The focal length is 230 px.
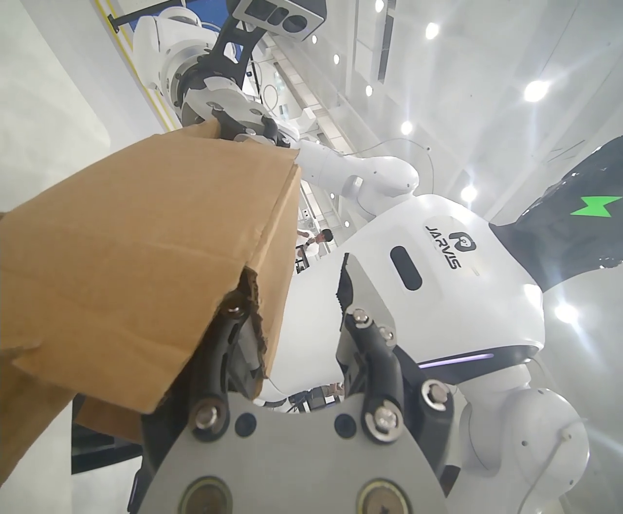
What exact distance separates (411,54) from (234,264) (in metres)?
5.85

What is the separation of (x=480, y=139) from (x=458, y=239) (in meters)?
4.94

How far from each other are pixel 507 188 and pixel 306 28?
5.01 meters

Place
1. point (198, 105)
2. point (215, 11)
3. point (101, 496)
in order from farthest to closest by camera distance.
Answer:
point (215, 11) > point (101, 496) > point (198, 105)

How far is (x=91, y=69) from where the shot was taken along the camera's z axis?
1.53 m

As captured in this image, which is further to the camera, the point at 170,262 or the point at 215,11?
the point at 215,11

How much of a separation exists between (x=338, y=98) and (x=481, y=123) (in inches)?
139.62

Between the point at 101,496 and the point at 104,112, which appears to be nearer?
the point at 101,496

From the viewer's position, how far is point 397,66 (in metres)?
4.33

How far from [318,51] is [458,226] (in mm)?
7603

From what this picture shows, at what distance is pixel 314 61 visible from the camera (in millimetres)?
6010

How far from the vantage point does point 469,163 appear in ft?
13.26

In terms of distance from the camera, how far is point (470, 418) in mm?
318

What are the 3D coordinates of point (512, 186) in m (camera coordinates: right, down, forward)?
(3.444, -1.195, 3.542)

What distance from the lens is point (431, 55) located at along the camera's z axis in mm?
3736

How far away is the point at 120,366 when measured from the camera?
0.05 meters

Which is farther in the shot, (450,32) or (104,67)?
(450,32)

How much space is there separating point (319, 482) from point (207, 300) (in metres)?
0.05

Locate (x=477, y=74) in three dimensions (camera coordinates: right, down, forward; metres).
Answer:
(2.787, -2.895, 3.337)

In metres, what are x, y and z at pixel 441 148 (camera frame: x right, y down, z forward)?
(2.742, -2.142, 4.312)

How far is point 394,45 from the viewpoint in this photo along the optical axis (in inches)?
164.08

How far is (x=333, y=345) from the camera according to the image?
35.6 centimetres

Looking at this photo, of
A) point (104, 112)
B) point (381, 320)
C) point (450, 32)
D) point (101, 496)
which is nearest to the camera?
point (381, 320)
